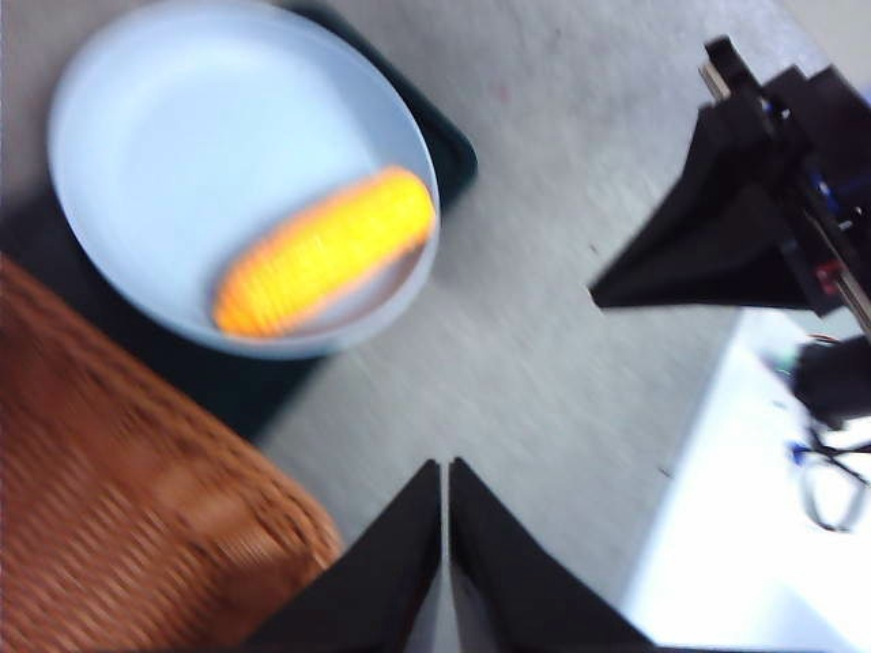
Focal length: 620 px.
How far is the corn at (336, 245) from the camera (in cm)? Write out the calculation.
Physical size ≈ 14.3 cm
Edges: (217, 326), (424, 186)
Size in pixels = √((424 - 217)² + (326 - 186)²) = 250 px
Depth = focal length · physical size / size in pixels = 620 · 14.3 / 250 = 35.5 cm
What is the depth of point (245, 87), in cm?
38.4
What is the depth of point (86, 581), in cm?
27.4
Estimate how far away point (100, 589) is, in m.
0.276
